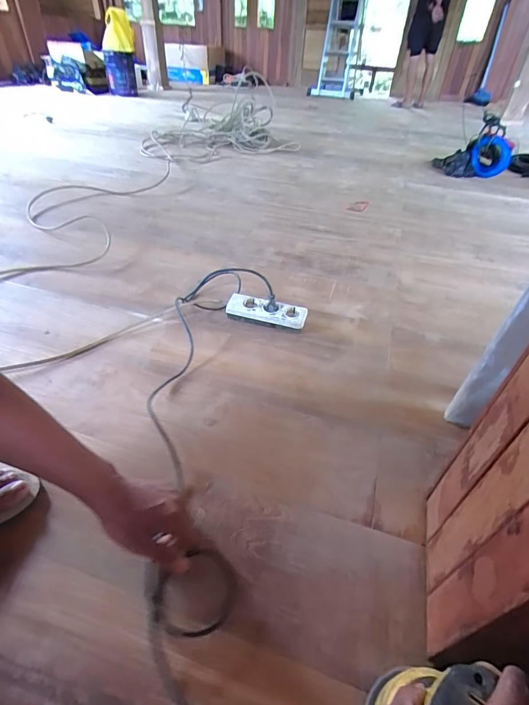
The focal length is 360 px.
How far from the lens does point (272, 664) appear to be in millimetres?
406

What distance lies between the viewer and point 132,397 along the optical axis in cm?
68.7

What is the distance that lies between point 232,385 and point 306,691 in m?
0.458

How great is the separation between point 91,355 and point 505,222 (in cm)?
149.1

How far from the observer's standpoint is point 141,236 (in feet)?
3.915

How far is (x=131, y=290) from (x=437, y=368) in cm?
77.3

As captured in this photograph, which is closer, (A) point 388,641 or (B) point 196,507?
(A) point 388,641

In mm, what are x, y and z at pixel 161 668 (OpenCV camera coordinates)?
(-114, 347, 397)

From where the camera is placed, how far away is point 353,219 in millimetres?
1392

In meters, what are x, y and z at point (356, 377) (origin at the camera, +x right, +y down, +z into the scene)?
(0.188, 0.052, 0.739)

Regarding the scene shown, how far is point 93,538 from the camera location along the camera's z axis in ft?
1.614

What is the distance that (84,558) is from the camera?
472mm

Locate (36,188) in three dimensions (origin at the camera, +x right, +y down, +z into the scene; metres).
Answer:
(-0.912, -0.656, 1.442)

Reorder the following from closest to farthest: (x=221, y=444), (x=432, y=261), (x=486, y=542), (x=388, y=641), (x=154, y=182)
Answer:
1. (x=486, y=542)
2. (x=388, y=641)
3. (x=221, y=444)
4. (x=432, y=261)
5. (x=154, y=182)

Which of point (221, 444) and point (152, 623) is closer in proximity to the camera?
point (152, 623)

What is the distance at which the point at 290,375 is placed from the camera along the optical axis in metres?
0.742

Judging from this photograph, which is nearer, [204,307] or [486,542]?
[486,542]

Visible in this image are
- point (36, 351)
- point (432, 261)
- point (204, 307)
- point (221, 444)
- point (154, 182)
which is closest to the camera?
point (221, 444)

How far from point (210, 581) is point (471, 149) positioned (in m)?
2.085

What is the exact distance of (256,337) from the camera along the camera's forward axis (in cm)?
83.8

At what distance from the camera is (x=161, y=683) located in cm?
38.8

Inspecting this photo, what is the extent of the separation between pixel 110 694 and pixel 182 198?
1469 mm

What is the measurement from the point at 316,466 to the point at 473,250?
1009 mm
